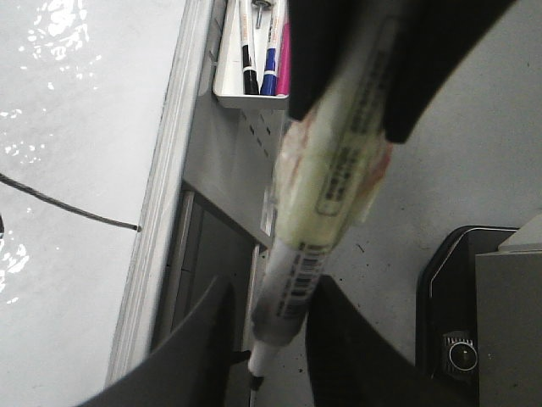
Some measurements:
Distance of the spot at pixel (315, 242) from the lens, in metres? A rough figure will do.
0.10 metres from the camera.

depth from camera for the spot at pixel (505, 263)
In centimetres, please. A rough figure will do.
Its depth is about 69 centimetres.

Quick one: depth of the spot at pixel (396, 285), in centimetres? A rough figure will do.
The camera is 100 centimetres from the spot at pixel (396, 285).

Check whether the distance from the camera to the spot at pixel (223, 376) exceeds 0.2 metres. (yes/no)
no

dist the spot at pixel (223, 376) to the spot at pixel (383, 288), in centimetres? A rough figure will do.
The distance is about 97 centimetres.

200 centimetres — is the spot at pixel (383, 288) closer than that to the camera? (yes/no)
yes

